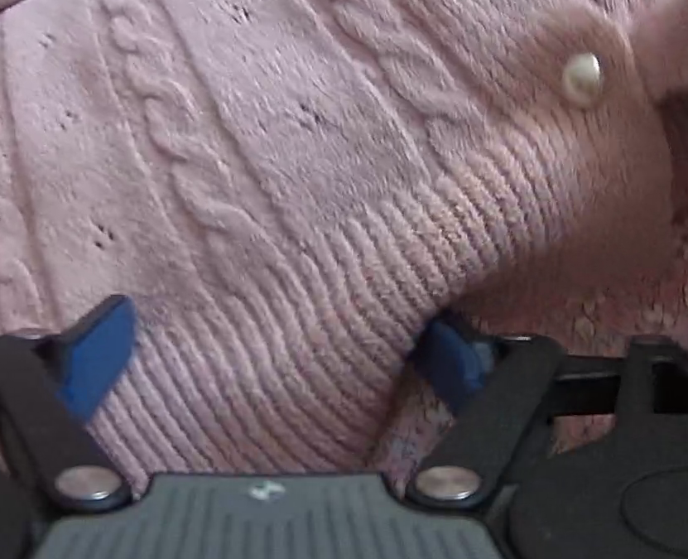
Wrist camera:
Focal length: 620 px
Input: Please report the distance between the lens and the pink cardigan at (225, 108).
Output: Around 0.173m.
Input: what depth is the spot at pixel (522, 313) at
Output: Around 0.142m.
Input: Give me the direct distance from the pink cardigan at (225, 108) to the spot at pixel (309, 252).
Output: Around 0.058m.
Input: Tell me the distance from the viewpoint to the spot at pixel (295, 450).
Output: Around 0.135m.
